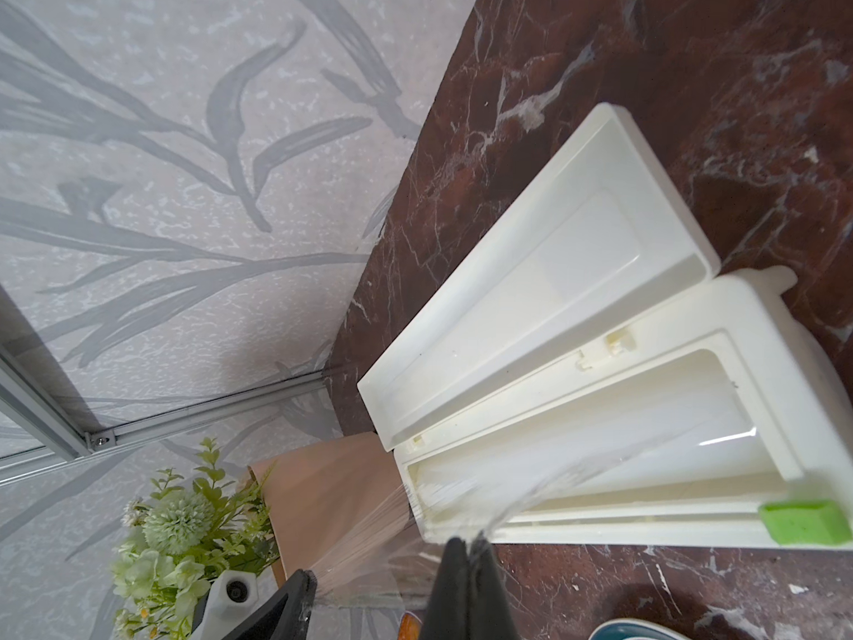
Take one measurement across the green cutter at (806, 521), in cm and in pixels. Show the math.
Real size ≈ 1.5 cm
Opposite edges: (806, 501), (806, 545)
Size in pixels = 545 − 501 = 44 px
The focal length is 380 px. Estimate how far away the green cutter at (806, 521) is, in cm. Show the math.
Distance = focal length × real size ÷ size in pixels = 380 × 1.5 ÷ 44 = 13.0 cm
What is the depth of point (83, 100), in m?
0.259
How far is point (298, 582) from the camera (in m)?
0.278
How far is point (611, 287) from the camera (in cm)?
16.9
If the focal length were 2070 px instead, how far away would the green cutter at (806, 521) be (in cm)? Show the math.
Distance = focal length × real size ÷ size in pixels = 2070 × 1.5 ÷ 44 = 70.6 cm
